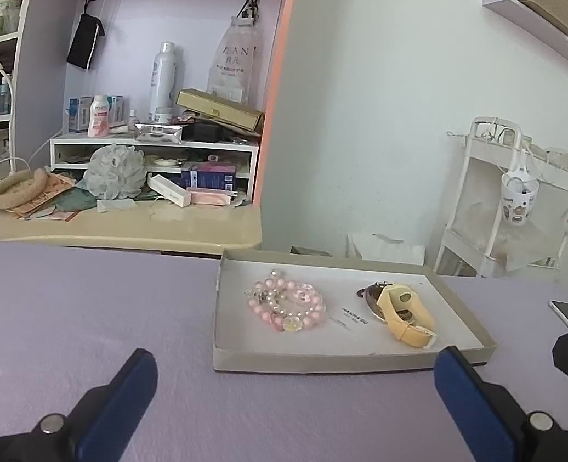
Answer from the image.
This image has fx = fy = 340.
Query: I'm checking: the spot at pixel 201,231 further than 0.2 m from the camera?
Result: yes
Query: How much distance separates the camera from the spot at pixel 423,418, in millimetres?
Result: 238
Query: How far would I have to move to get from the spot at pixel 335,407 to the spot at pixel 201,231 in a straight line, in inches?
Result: 15
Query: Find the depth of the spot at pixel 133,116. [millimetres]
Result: 734
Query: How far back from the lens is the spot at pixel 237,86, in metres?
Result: 0.77
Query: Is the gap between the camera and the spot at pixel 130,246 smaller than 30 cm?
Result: no
